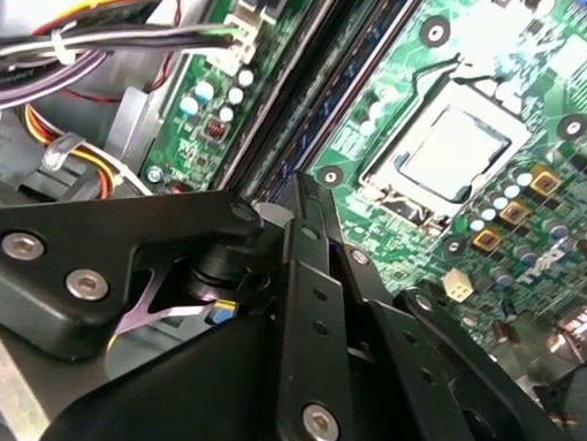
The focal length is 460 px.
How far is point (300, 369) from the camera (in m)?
0.072
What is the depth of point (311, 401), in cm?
6.7
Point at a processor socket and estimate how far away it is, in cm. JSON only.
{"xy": [459, 137], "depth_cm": 19.6}
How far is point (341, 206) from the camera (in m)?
0.226
